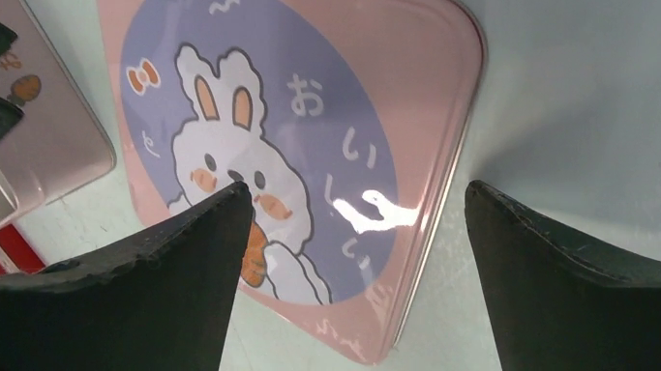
Question: Give the horizontal offset in the image from the fingertips to the tin lid near (x=293, y=64). I need it in cm. Use signs: + is left.
Answer: 2.4

Question: Am I, at my fingertips, closer than 48cm to the metal tin near (x=54, y=154)?
Answer: Yes

Question: If the end effector travels 8.5cm straight along where it's pointed, does it stop short of the tin lid near (x=293, y=64)?
Answer: No

